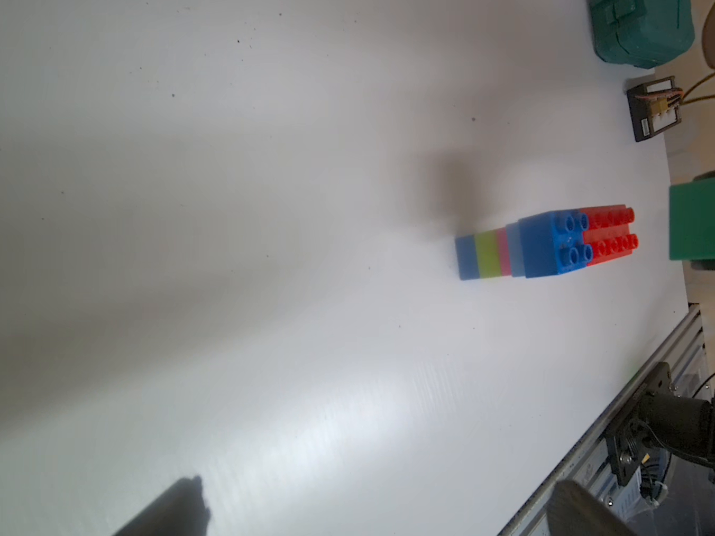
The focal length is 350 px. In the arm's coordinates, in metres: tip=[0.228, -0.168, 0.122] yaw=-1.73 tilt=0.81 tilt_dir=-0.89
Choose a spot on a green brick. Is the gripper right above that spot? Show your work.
Green brick: at (700, 217)
Where the gripper would land: (255, 418)
Gap right in the picture ≈ 0.151 m
Gap up in the picture ≈ 0.088 m
Picture right, in the arm's axes = (cos(yaw), sin(yaw)) = (cos(-1.73), sin(-1.73)) = (-0.159, -0.987)
Picture up, in the arm's axes = (-sin(yaw), cos(yaw)) = (0.987, -0.159)
Move = gap right × picture right + gap up × picture up = 0.151 × (-0.159, -0.987) + 0.088 × (0.987, -0.159) = (0.063, -0.163) m
Target = tip + move = (0.228, -0.168) + (0.063, -0.163) = (0.291, -0.331) m
Distance to move = √(0.063² + (-0.163)²) = 0.175 m
Lined up (within 0.02 m)? 0.175 ≥ 0.02, so no
